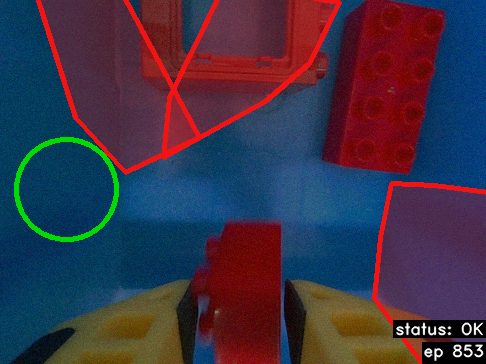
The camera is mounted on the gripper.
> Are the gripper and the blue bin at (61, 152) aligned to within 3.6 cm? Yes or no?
No
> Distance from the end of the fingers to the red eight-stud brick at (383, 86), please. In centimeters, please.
9.4
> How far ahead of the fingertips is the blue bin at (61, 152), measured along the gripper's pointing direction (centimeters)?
1.1
